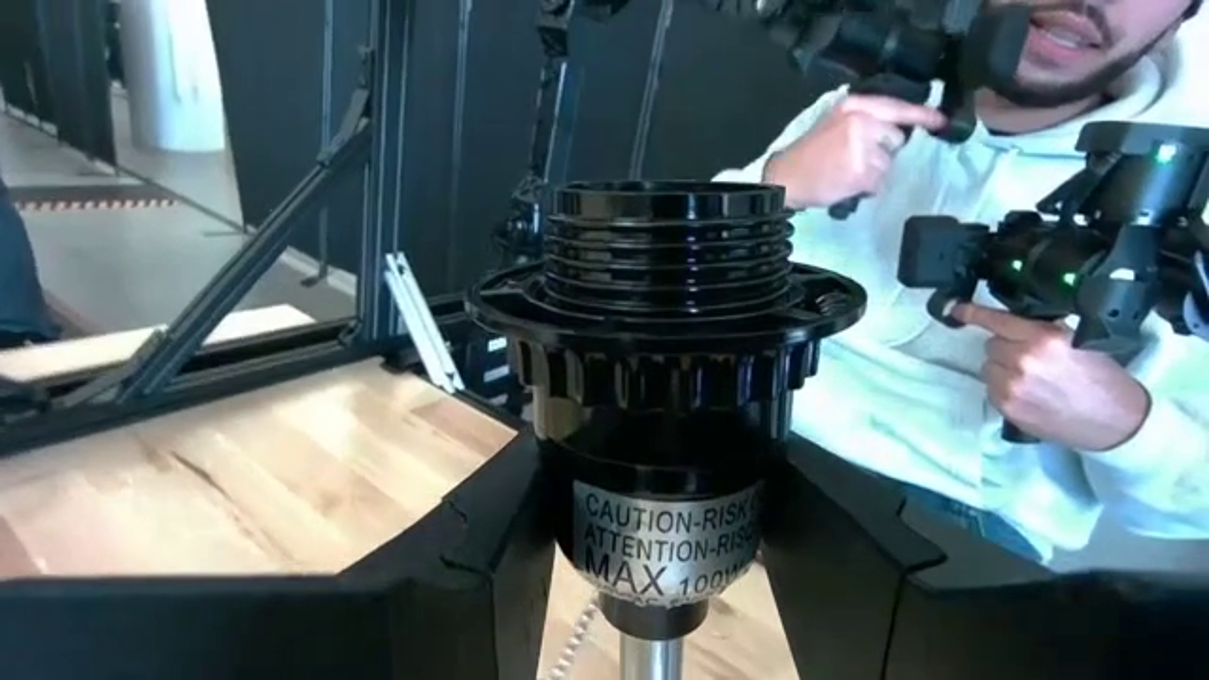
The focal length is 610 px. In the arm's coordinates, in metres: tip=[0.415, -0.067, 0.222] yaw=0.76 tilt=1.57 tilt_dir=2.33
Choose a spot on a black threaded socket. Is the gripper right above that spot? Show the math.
Black threaded socket: at (660, 246)
Spot straight below the gripper: below the picture
Gap right in the picture ≈ -0.008 m
Gap up in the picture ≈ -0.020 m (as if seen from straight overhead; perspective puts the point's pixel above the landing spot)
Picture right, in the arm's axes = (cos(yaw), sin(yaw)) = (cos(0.76), sin(0.76)) = (0.725, 0.689)
Picture up, in the arm's axes = (-sin(yaw), cos(yaw)) = (-0.689, 0.725)
Move = gap right · picture right + gap up · picture up = -0.008 · (0.725, 0.689) + (-0.020) · (-0.689, 0.725) = (0.008, -0.020) m
Target = tip + move = (0.415, -0.067) + (0.008, -0.020) = (0.423, -0.087) m
Length of the move = √(0.008² + (-0.020)²) = 0.022 m
Lined up (within 0.02 m)? 0.022 ≥ 0.02, so no
